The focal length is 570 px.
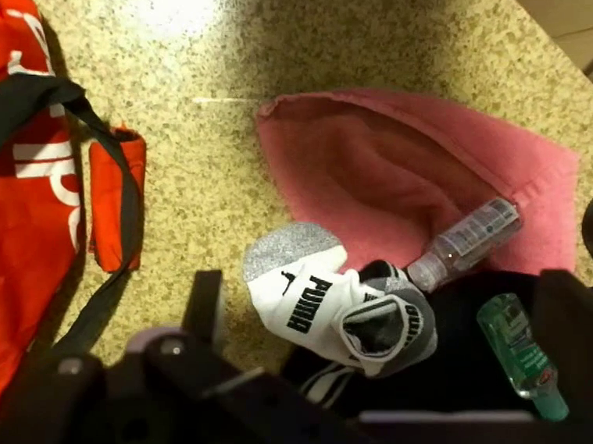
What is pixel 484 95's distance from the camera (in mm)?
472

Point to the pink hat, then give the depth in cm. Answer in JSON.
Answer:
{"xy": [352, 245], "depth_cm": 46.8}

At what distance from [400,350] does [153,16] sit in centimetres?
30.7

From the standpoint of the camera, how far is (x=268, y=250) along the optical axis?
0.46 metres

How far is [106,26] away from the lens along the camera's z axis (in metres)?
0.43

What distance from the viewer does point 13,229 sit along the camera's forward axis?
35.7 cm

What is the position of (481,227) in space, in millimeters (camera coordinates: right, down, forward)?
(143, 4, 450)

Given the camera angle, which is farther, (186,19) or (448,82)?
(448,82)

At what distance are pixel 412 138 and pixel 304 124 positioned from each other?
0.288ft

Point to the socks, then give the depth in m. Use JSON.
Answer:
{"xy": [301, 300], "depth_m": 0.455}

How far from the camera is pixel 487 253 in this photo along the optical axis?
17.97 inches

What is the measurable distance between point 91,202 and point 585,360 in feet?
1.23

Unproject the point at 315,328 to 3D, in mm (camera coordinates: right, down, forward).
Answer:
(15, 86, 459)

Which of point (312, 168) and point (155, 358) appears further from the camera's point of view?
point (312, 168)

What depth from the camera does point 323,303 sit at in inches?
17.90

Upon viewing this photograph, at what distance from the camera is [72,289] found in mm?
456

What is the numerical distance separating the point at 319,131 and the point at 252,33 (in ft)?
0.30

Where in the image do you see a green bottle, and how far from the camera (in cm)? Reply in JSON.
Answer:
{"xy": [517, 346], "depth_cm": 45.7}

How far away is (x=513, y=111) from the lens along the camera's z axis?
477 mm

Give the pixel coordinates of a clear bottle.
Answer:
[466,242]

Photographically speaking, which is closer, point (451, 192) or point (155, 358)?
point (155, 358)
